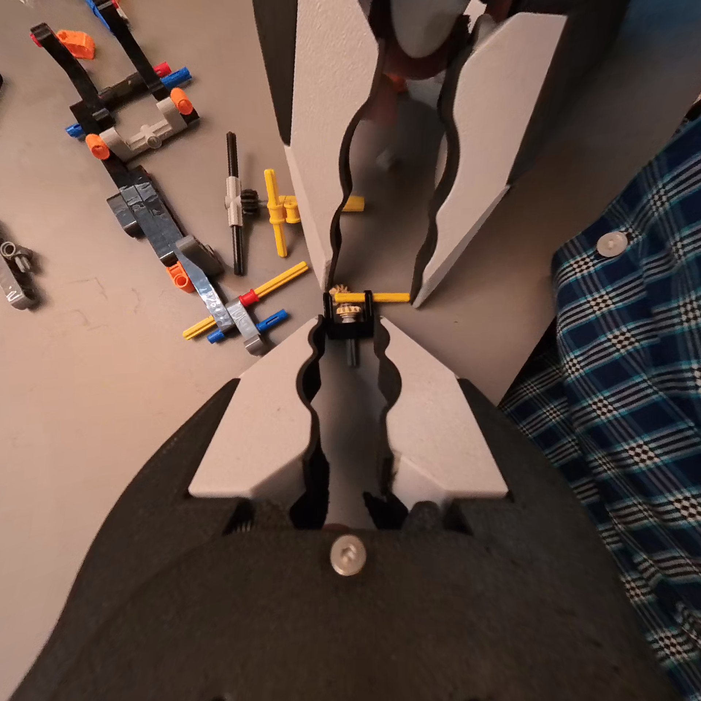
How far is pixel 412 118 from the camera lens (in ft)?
0.549

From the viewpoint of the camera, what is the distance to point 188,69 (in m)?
0.167

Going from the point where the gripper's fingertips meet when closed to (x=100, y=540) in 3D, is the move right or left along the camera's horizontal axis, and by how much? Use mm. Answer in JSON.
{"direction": "left", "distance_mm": 47}

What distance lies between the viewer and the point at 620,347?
0.396ft

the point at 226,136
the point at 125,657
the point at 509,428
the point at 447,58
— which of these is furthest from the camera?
the point at 226,136

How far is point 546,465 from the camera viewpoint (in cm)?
6.8

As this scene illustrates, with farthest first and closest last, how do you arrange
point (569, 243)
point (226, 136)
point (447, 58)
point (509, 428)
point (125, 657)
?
point (226, 136) > point (569, 243) > point (447, 58) > point (509, 428) > point (125, 657)

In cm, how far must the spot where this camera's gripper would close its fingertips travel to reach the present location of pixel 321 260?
3.4

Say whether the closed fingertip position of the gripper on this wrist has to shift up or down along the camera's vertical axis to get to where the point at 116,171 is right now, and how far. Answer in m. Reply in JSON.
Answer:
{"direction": "up", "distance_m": 0.077}

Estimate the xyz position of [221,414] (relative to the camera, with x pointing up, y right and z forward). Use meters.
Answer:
(-0.018, -0.035, 0.081)

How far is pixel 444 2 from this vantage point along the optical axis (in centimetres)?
9.7

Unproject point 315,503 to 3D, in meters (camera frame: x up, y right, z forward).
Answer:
(-0.075, -0.017, 0.145)

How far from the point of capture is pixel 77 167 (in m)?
0.160

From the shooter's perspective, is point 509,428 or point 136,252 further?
point 136,252

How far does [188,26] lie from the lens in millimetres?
169

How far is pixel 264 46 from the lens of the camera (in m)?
0.087

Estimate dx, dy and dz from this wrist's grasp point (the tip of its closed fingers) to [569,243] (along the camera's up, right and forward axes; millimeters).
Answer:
(36, 105, -10)

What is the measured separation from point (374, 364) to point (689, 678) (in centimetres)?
18.4

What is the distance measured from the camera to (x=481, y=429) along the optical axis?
0.076 metres

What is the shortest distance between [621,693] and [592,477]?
14.0 centimetres

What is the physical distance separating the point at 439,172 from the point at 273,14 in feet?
0.349

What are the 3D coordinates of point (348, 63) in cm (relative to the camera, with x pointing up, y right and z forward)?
(8.6, -0.1, 8.8)

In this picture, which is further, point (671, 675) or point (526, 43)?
point (671, 675)

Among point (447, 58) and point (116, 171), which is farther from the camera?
point (116, 171)

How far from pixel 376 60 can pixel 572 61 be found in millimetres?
55

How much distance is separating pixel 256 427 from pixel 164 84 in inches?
7.88

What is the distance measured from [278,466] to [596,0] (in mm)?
141
